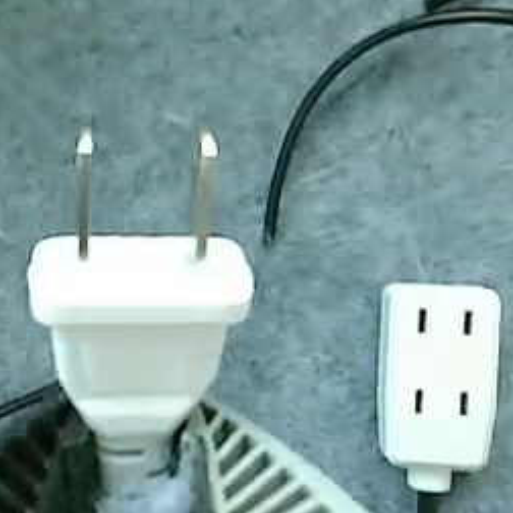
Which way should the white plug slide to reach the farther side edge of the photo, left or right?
Right
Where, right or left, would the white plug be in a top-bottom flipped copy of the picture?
Left
